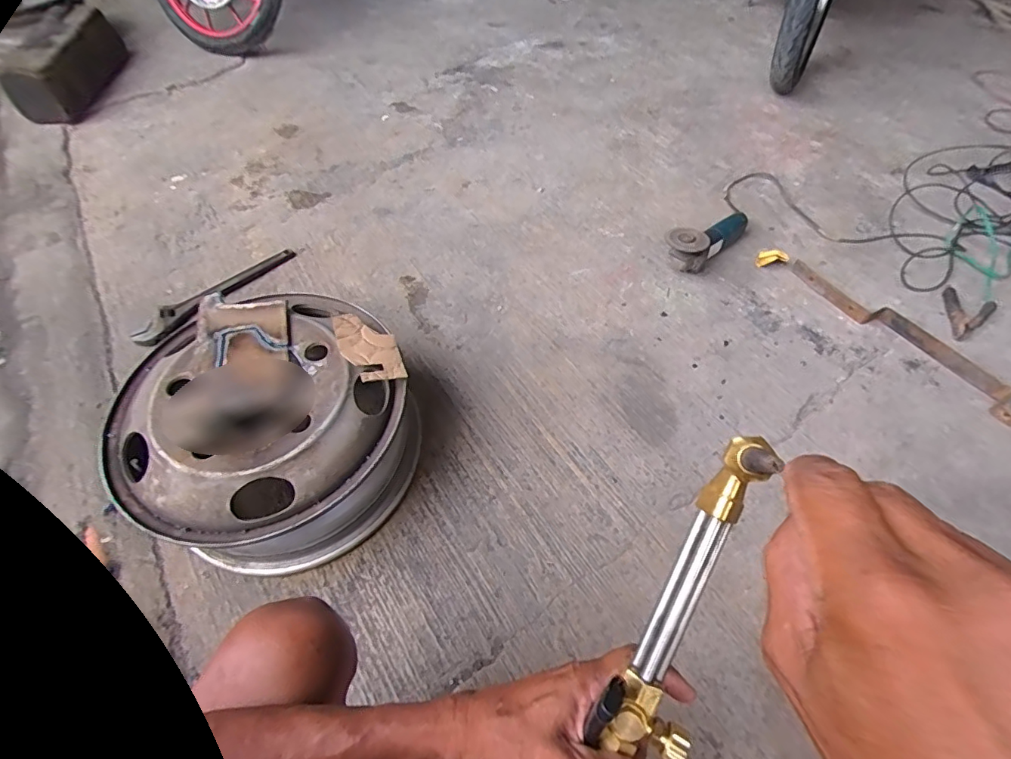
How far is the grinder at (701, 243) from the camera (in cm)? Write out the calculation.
Edges: (667, 245), (748, 223)
Actual size ≈ 20.1 cm
Apparent size = √((748 − 667)² + (245 − 223)²) = 84 px
Focal length ≈ 480 px
Depth = focal length × actual size ÷ apparent size = 480 × 20.1 ÷ 84 = 114.9 cm
